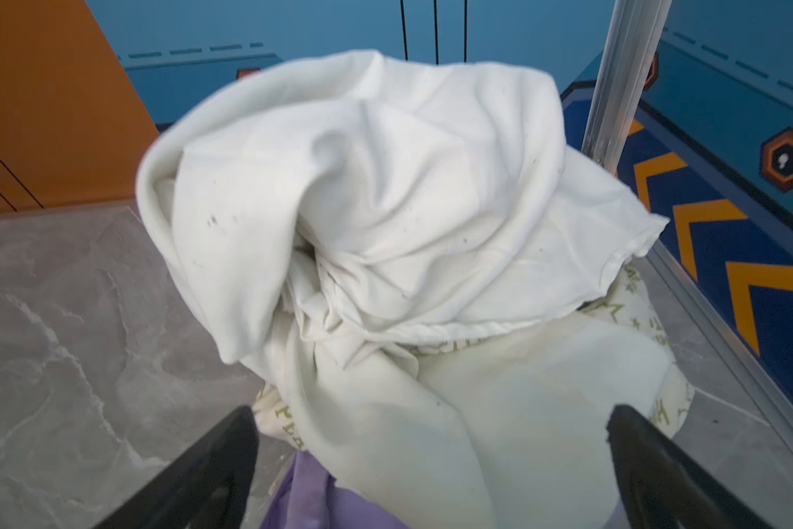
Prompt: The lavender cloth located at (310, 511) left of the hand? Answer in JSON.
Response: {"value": true}

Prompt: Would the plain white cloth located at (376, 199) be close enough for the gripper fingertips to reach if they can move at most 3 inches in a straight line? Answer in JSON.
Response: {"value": false}

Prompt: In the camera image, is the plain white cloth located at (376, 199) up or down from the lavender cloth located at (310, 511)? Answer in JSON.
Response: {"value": "up"}

